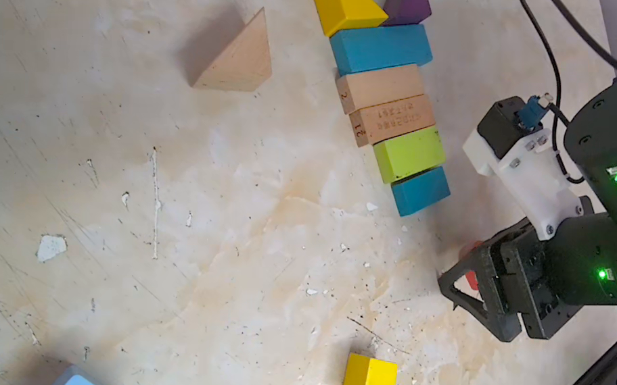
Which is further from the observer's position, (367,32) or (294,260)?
(367,32)

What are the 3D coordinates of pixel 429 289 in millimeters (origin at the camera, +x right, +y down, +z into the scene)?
(102, 75, 358)

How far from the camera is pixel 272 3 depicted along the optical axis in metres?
0.33

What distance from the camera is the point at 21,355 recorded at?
0.23 metres

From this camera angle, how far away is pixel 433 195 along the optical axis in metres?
0.36

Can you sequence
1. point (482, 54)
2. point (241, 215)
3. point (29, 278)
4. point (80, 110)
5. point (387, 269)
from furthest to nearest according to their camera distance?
point (482, 54) → point (387, 269) → point (241, 215) → point (80, 110) → point (29, 278)

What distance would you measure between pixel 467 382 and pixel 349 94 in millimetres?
246

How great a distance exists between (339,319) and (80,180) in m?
0.17

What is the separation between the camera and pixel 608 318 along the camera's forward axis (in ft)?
1.61

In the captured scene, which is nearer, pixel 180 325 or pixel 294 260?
pixel 180 325

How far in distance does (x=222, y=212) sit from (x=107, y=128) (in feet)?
0.24

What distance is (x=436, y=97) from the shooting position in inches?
15.51

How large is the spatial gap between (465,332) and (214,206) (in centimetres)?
23.6

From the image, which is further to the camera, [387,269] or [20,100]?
[387,269]

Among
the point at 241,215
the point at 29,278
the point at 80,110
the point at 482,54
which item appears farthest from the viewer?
the point at 482,54

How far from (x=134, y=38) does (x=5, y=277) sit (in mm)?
134

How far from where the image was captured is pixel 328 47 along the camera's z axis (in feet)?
1.13

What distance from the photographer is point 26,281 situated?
9.27 inches

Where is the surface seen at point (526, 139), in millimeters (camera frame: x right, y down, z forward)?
(148, -33, 288)

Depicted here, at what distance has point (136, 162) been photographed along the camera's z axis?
0.878 feet

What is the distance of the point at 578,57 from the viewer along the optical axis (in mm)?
537

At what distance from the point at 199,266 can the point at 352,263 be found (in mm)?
108

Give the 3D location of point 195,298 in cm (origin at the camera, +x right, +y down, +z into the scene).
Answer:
(-6.2, 5.8, 27.0)
